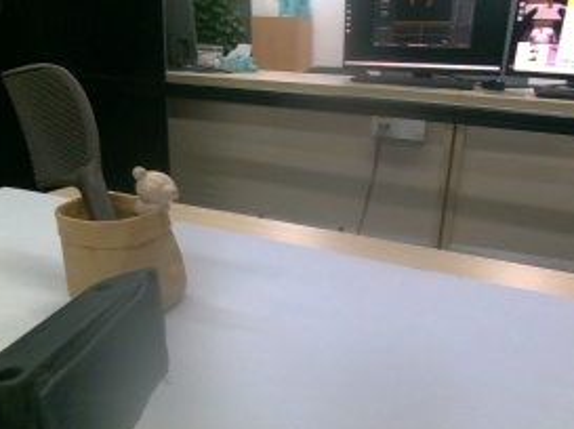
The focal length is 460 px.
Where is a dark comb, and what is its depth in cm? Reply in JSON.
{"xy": [57, 125], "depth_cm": 35.1}
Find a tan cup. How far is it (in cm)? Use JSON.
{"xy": [123, 249], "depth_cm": 31.0}
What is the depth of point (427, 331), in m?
0.335
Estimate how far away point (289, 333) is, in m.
0.327
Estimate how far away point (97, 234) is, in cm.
30.4
